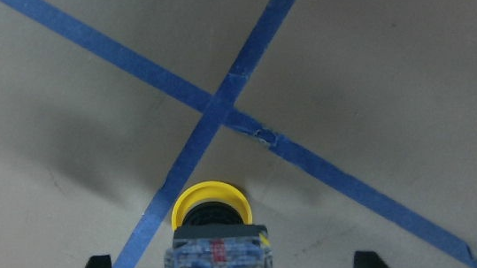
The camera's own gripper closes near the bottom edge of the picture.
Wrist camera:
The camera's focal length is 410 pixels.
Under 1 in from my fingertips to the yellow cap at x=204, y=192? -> no
